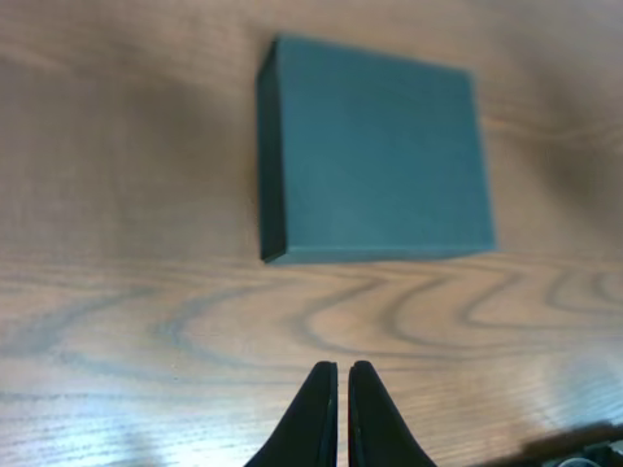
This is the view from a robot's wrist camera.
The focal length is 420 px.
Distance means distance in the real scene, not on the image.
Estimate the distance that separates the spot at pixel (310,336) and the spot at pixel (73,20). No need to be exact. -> about 344 mm
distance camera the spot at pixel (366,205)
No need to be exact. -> about 342 mm
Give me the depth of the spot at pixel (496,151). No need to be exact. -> about 517 mm
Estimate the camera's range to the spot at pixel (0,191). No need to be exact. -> about 332 mm
